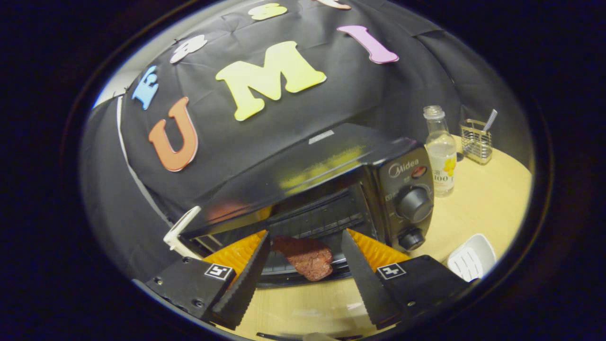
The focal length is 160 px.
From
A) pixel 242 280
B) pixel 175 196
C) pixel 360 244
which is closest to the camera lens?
pixel 242 280

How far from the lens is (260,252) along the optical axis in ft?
0.351

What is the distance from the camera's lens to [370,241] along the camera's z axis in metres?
0.108

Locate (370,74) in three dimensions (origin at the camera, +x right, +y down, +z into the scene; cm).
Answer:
(24.0, -41.1, 39.0)

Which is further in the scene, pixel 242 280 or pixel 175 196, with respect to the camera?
pixel 175 196

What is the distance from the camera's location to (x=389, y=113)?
17.29 inches

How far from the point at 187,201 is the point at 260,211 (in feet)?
2.243

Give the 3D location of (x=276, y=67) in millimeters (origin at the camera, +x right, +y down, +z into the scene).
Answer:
(-98, -429, 397)

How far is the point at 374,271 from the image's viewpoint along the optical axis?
0.069 m

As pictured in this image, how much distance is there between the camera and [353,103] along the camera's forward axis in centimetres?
43.6

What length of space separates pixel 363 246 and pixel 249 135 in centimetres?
48.5

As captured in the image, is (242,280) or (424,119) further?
(424,119)

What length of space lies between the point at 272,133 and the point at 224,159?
206 millimetres

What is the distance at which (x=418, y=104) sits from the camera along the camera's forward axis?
41.4 cm

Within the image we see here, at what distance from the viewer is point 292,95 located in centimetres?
43.6

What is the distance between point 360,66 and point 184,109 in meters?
0.696

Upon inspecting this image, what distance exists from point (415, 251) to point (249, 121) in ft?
1.890

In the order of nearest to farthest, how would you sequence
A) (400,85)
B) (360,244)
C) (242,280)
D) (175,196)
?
(242,280), (360,244), (400,85), (175,196)

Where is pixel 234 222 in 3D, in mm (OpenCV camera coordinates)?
(-66, 51, 125)

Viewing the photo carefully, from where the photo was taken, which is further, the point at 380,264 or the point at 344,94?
the point at 344,94

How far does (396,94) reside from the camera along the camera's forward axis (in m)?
0.411

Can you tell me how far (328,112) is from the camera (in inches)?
17.74

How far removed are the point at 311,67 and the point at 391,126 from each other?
373mm
